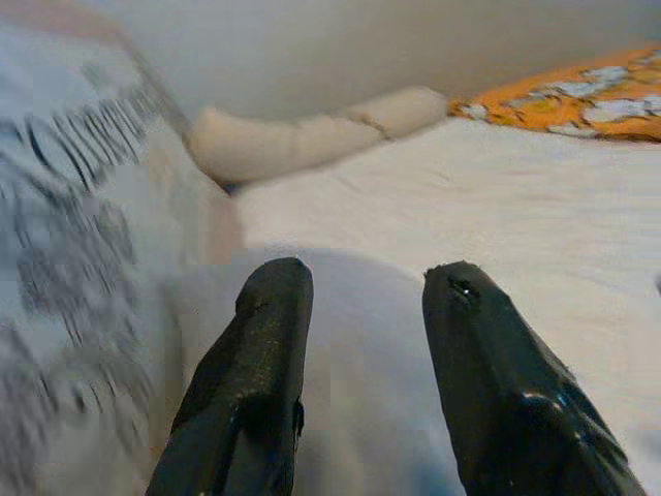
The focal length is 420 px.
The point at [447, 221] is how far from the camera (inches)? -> 26.5 inches or so.
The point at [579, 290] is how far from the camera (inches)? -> 18.3 inches or so.
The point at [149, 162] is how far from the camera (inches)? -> 20.8 inches or so.
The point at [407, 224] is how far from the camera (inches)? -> 27.4 inches or so.
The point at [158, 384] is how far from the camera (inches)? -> 10.3 inches or so.
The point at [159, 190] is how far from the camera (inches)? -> 19.8 inches or so.
